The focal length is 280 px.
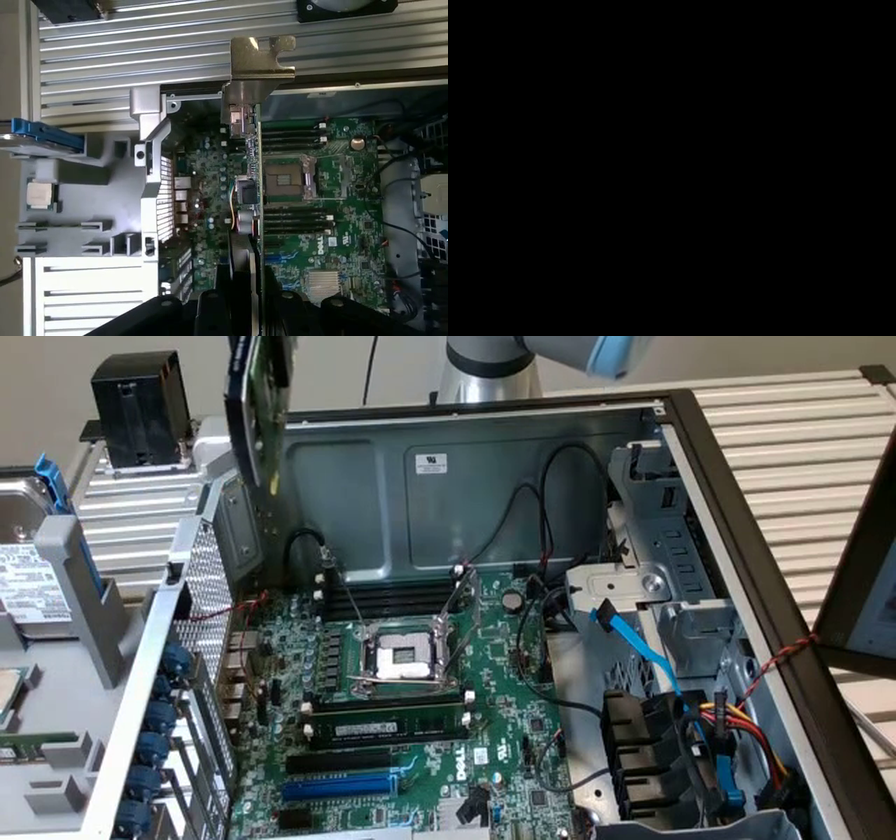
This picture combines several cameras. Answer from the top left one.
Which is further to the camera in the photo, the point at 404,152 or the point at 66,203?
the point at 66,203

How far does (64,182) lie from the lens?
32.9 cm

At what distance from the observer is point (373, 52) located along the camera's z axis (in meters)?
0.444

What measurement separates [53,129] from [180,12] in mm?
290

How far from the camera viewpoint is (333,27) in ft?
1.492

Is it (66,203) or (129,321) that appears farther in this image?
(66,203)

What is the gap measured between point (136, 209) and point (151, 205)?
18.5 centimetres

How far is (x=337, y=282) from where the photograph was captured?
39.7 centimetres

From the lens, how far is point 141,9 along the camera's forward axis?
47.7 centimetres

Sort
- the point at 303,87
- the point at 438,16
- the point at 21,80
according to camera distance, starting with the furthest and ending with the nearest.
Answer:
the point at 21,80 > the point at 438,16 > the point at 303,87

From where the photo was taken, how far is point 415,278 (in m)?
0.380

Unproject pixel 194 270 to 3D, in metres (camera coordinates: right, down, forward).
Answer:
(-0.045, 0.151, 0.422)

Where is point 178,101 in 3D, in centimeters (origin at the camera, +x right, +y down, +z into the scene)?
(-4.7, -7.3, 28.8)

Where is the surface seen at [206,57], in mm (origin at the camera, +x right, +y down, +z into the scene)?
(-29, -192, 464)

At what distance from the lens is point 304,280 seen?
1.330 ft

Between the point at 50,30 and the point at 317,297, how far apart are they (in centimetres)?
63.0

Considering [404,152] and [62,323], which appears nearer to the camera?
[404,152]

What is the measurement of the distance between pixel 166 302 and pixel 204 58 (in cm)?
43.6

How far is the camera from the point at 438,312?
32.9 cm

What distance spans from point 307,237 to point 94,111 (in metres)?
0.408

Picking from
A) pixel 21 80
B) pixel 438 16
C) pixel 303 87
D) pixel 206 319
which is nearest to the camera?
pixel 206 319

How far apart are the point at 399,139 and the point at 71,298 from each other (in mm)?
589

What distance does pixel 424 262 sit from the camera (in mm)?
347
